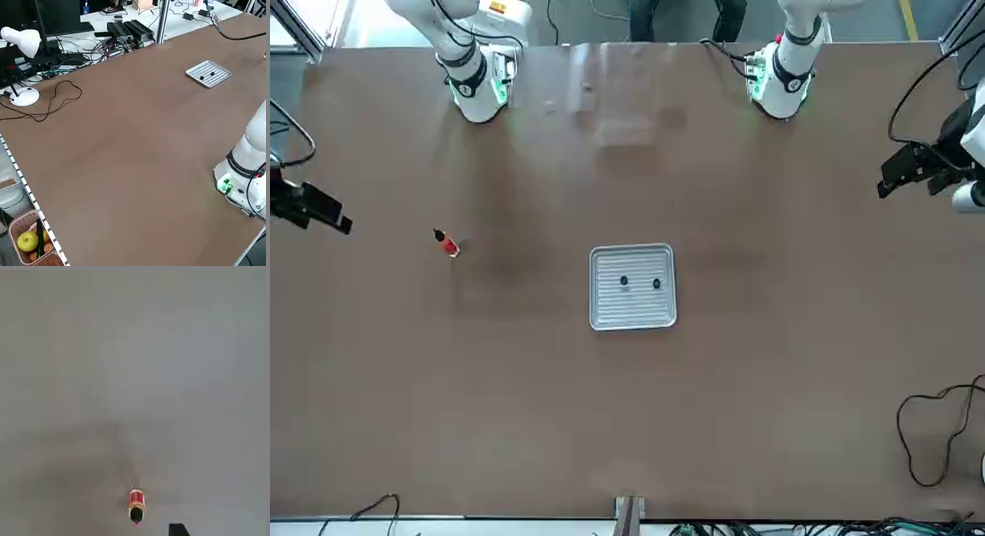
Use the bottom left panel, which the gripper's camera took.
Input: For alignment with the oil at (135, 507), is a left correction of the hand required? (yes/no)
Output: No.
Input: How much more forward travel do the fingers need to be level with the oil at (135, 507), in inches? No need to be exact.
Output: Approx. 14 inches.
